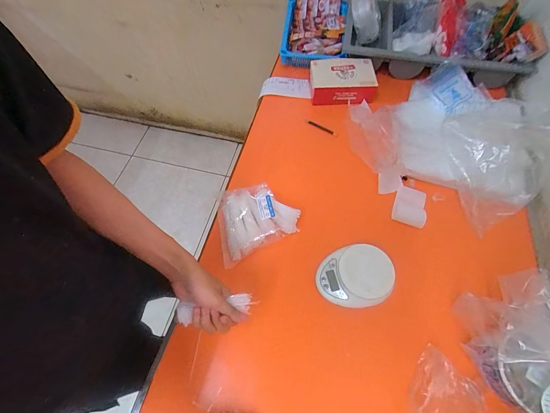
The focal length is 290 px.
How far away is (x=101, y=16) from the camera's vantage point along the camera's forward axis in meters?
1.153

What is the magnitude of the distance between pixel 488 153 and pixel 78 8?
1.479 meters

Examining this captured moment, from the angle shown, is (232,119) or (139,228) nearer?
(139,228)

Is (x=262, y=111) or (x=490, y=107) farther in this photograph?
(x=262, y=111)

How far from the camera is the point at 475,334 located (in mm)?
472

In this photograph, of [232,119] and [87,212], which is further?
[232,119]

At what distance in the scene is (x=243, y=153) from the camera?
1012 millimetres

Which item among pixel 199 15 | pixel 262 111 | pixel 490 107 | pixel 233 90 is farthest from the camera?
pixel 233 90

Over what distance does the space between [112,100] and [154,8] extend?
2.139ft

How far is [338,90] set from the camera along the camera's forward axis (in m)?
0.752

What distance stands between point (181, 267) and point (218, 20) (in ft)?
3.349

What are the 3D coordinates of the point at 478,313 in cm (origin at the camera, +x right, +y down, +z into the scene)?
(33.4, 17.6, 47.0)

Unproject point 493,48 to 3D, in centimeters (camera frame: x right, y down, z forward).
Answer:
(55.2, -40.1, 72.1)

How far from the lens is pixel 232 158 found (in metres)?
1.704

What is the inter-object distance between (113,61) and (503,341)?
1704mm

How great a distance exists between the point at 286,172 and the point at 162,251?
57.6 centimetres

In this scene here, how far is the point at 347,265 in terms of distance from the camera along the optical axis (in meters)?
0.571

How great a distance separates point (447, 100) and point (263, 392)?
30.26 inches

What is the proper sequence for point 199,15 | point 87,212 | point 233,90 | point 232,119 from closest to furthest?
point 87,212, point 199,15, point 233,90, point 232,119

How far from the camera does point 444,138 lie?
2.047 ft

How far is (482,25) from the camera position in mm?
669

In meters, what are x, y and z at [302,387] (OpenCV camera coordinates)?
(0.049, 0.327, 0.519)

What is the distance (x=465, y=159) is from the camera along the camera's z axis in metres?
0.604
